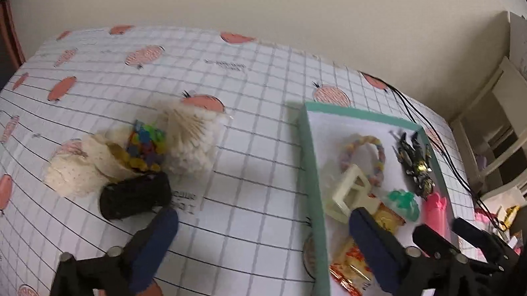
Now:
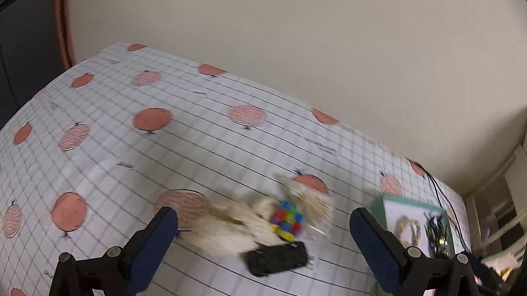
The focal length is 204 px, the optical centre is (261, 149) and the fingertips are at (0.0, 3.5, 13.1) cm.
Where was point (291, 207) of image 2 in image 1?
[147, 128]
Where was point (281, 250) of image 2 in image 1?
[131, 183]
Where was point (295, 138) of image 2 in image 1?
[192, 62]
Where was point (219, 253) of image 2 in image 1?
[64, 188]
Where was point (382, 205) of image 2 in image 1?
[307, 116]
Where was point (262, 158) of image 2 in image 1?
[147, 90]
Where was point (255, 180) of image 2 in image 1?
[133, 113]
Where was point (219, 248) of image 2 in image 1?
[62, 182]
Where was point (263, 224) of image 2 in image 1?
[103, 150]
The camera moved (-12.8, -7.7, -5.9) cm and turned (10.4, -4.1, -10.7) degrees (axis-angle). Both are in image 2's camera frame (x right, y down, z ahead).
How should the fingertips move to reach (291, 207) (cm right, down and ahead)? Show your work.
Same point in image 1: (147, 128)
Lens distortion: too large to triangulate
Depth ≈ 22.8 cm
Right of the camera ≈ 3.4 cm
Down from the camera ≈ 6.7 cm
Offset = (right, down, depth) - fingertips = (3.4, 6.7, 22.8) - (0.0, 3.5, 13.1) = (3.4, 3.2, 9.7) cm
Would closing now pinch that exact spot? no
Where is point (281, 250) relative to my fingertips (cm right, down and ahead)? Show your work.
Same point in image 1: (131, 183)
Lens distortion: too large to triangulate
Depth ≈ 21.1 cm
Right of the camera ≈ 2.2 cm
Down from the camera ≈ 11.4 cm
Offset = (right, down, depth) - fingertips = (2.2, 11.4, 21.1) - (0.0, 3.5, 13.1) = (2.2, 7.9, 8.0) cm
Would closing now pinch that exact spot? no
